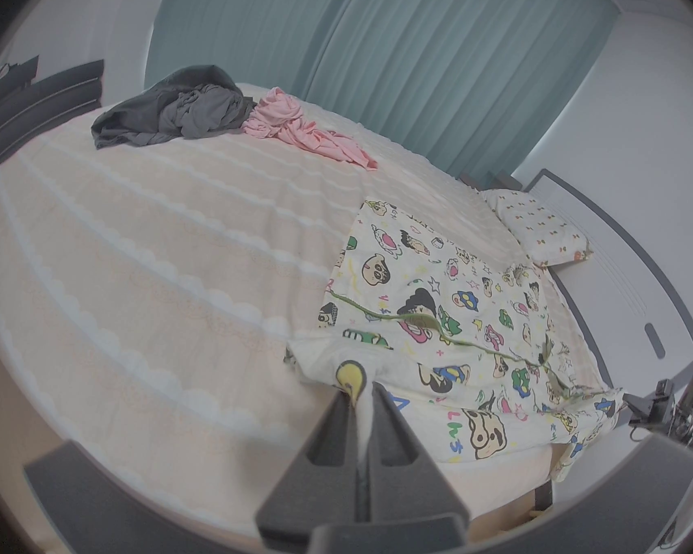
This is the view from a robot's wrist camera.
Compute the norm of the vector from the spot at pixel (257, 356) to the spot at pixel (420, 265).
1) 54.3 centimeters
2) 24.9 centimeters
2
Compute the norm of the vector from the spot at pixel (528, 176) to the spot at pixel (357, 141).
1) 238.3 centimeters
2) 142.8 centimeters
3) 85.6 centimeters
2
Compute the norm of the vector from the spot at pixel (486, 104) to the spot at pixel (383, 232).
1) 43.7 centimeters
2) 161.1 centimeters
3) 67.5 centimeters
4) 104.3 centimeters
2
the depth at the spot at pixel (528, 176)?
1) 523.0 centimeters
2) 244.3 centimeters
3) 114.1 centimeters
3
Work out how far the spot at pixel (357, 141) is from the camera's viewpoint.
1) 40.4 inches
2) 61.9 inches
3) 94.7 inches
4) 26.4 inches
4
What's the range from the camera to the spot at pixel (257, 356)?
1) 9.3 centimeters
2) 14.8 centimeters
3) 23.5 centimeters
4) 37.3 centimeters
2
